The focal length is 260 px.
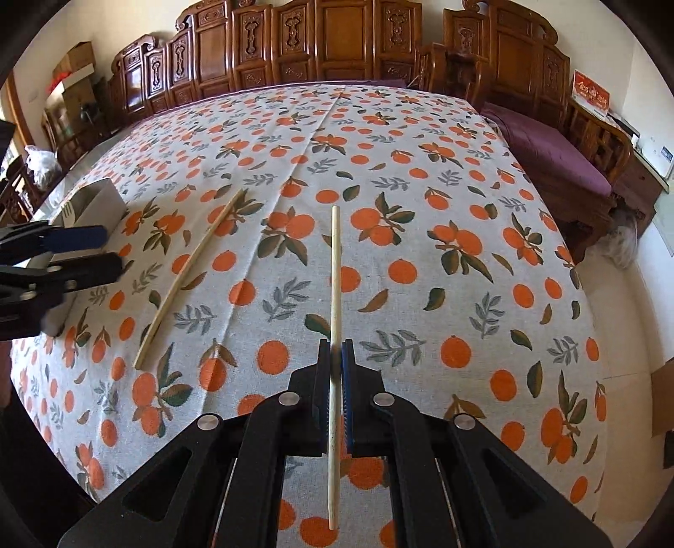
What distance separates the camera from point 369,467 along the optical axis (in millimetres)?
111

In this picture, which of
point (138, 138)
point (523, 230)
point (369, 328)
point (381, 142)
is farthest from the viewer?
point (138, 138)

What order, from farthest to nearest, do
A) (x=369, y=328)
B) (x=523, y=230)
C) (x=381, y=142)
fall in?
(x=381, y=142)
(x=523, y=230)
(x=369, y=328)

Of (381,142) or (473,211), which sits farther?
(381,142)

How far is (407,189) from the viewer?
233 millimetres

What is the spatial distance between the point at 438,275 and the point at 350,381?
0.387 feet

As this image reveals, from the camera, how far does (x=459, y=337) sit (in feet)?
0.49

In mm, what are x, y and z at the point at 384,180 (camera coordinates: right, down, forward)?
(49, -104, 242)

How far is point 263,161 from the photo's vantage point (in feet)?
0.91

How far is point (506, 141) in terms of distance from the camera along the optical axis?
53.5 cm

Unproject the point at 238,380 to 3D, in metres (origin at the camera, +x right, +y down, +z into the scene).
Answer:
(-0.058, 0.057, 0.140)

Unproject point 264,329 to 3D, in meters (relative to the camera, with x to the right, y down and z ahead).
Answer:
(-0.045, 0.028, 0.159)

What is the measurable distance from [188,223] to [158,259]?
0.05 meters

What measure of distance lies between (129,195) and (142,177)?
4.8cm

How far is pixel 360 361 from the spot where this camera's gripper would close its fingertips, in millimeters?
22

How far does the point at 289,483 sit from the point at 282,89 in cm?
71.6

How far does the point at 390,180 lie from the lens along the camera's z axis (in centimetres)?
24.1

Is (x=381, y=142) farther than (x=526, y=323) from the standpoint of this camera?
Yes

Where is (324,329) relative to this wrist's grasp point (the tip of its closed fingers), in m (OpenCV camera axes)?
(-0.008, -0.009, 0.028)

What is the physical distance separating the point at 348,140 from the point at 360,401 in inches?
12.23

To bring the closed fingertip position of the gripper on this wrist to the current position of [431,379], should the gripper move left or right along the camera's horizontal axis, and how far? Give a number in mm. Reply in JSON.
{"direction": "right", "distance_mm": 54}

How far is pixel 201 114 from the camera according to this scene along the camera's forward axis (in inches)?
18.18

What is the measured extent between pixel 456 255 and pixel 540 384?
0.12 metres

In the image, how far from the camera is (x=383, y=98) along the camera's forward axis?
0.41m

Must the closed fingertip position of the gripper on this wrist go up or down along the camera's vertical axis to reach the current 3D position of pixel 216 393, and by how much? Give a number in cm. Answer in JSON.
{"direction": "down", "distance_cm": 2.9}

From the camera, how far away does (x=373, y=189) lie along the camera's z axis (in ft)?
0.76
